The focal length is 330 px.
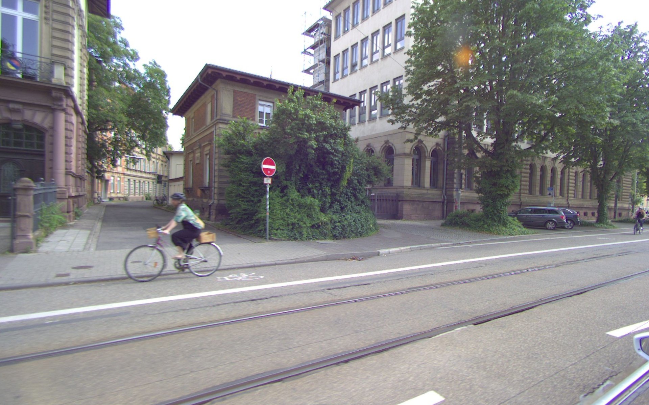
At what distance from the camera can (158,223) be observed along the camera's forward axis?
1477 cm

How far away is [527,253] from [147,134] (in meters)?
38.7

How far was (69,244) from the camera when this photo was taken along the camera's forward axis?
885 cm

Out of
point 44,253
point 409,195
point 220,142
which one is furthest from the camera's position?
point 409,195

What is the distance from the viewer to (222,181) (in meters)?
16.9

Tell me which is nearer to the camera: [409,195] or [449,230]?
[449,230]

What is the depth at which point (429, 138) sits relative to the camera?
2554 centimetres

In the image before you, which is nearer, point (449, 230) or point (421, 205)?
point (449, 230)

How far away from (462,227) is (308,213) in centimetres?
1048

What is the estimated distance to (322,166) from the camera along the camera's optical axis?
511 inches

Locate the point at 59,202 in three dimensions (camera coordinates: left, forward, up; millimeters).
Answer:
(10062, 12549, 78)

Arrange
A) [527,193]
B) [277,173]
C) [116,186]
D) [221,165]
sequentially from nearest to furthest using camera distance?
[277,173], [221,165], [527,193], [116,186]

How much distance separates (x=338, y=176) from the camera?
44.4 ft

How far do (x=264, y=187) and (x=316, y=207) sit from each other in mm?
2252

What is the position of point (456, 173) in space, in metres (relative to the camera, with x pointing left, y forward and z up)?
(-8.27, 21.23, 1.92)

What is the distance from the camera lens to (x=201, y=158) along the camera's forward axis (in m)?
19.4

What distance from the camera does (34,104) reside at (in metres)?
12.3

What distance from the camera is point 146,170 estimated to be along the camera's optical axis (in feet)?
185

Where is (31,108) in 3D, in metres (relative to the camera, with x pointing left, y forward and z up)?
(10.86, 12.22, 3.40)

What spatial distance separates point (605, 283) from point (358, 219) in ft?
27.7

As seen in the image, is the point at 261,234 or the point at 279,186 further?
the point at 279,186

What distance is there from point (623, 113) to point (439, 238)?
19588mm

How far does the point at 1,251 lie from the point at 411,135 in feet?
73.7
